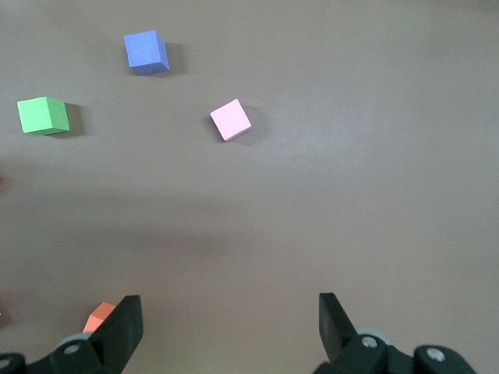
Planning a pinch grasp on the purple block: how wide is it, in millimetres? 77 mm.
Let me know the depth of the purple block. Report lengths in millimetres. 572 mm.
